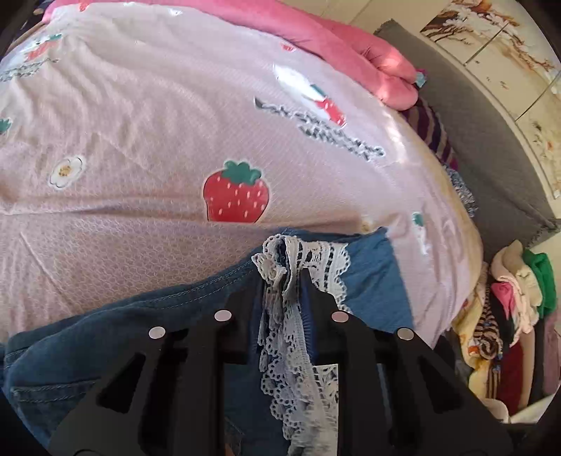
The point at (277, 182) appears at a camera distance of 20.1 centimeters.
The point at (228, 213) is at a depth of 16.1 centimeters.
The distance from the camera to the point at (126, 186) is 12.7 centimeters.
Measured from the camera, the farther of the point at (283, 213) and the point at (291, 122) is the point at (291, 122).
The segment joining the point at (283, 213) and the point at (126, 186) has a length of 13.1 centimeters.
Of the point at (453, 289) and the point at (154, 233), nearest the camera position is the point at (154, 233).
